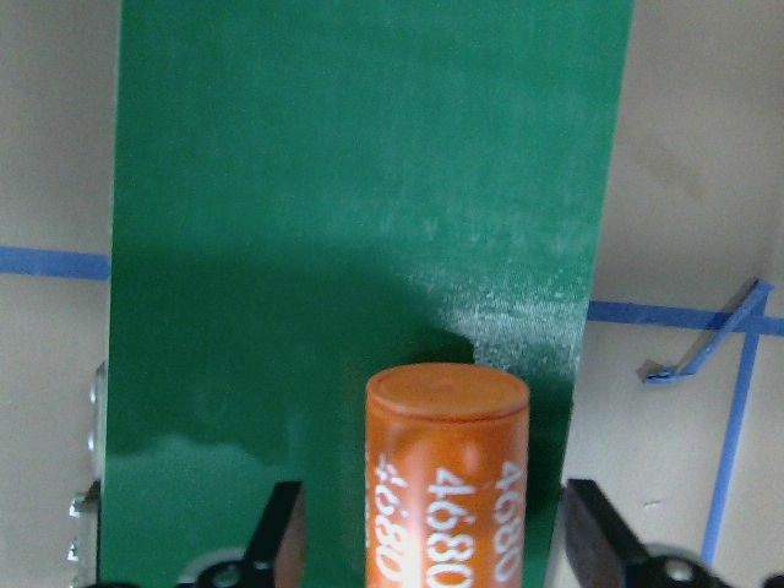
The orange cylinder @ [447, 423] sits 0.03 meters from the gripper's fingertips.
